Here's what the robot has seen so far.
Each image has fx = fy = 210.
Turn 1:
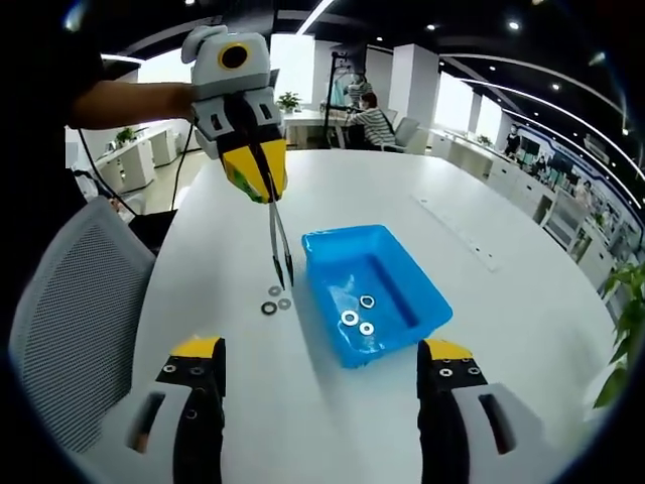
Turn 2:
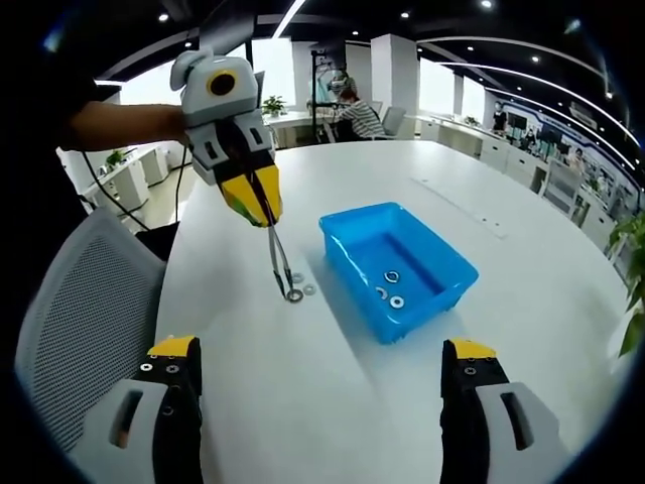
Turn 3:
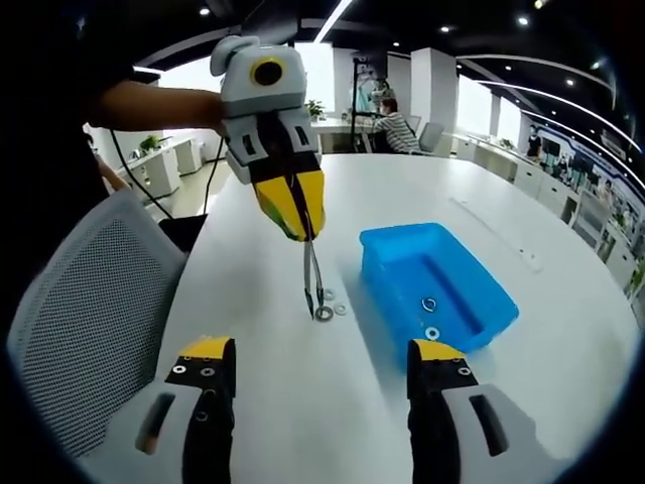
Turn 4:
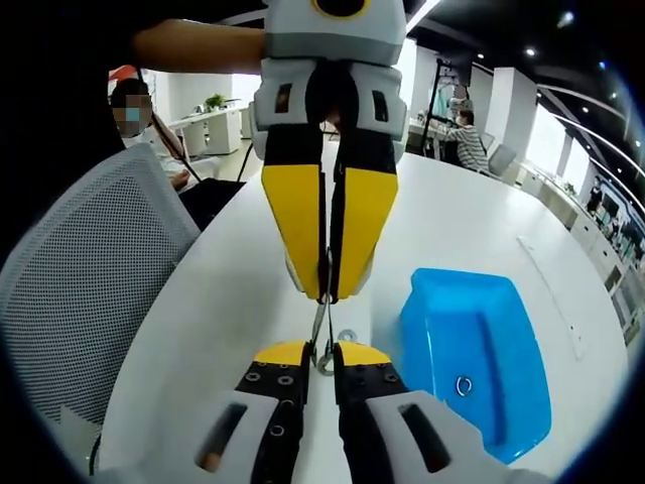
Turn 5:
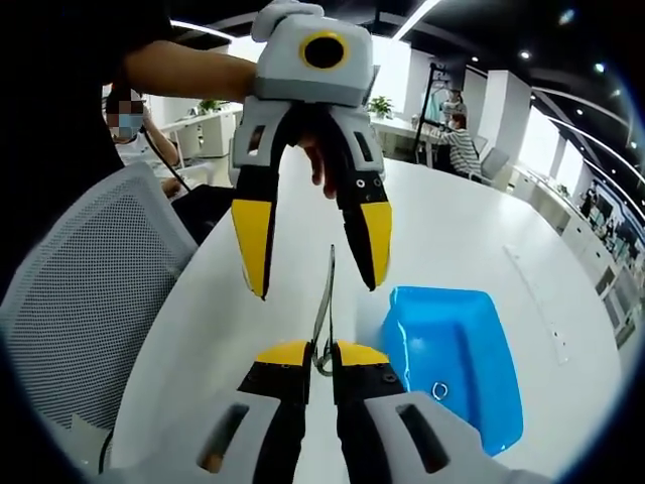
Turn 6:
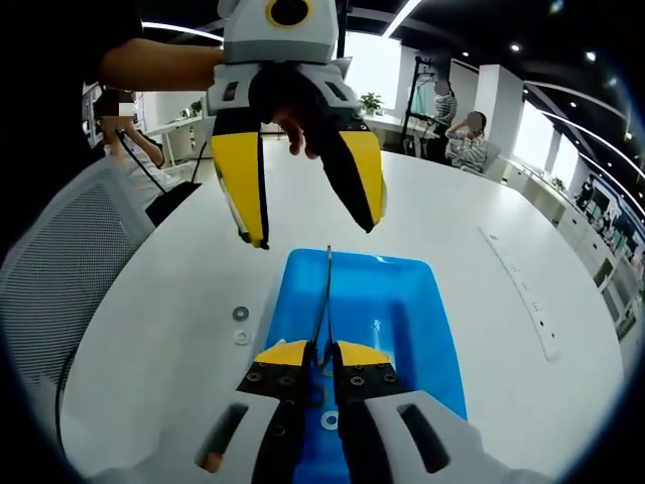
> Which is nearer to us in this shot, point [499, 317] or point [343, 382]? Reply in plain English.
point [343, 382]
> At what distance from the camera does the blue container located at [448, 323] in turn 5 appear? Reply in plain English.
The camera is 20.1 centimeters from the blue container located at [448, 323] in turn 5.
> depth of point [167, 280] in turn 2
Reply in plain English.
25.4 centimeters from the camera.
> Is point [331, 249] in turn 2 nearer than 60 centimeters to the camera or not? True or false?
true
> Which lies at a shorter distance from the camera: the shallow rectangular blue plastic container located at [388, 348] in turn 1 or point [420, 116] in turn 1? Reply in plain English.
That's the shallow rectangular blue plastic container located at [388, 348] in turn 1.
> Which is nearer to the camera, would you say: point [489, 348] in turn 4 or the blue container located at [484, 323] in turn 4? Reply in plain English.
That would be point [489, 348] in turn 4.
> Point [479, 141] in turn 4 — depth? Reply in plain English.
Close to 155.6 centimeters.
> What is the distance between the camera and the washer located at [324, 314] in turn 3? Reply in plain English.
The camera is 21.5 centimeters from the washer located at [324, 314] in turn 3.
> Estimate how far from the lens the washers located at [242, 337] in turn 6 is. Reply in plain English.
16.3 centimeters.
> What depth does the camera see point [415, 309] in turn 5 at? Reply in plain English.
Roughly 19.1 centimeters from the viewpoint.
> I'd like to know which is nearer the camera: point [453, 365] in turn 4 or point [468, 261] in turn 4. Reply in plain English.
Point [453, 365] in turn 4 is closer.
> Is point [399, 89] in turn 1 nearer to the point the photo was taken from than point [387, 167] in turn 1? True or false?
false
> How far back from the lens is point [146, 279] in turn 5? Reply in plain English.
Around 19.8 centimeters.
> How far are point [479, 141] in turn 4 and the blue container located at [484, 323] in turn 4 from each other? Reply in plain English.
It's about 229.9 centimeters.
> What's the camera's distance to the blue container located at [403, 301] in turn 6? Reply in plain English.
19.1 centimeters, roughly.
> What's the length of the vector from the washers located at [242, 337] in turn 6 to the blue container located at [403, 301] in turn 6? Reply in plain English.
The distance is about 15.2 centimeters.
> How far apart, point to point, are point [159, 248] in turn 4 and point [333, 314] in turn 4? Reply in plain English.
22.2 centimeters or so.
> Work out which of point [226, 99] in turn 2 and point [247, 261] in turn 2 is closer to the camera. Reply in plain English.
That's point [226, 99] in turn 2.
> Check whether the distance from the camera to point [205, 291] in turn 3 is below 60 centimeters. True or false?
true
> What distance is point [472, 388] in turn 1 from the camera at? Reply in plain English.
7.2 centimeters.
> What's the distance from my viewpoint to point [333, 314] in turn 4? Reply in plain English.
Around 18.4 centimeters.
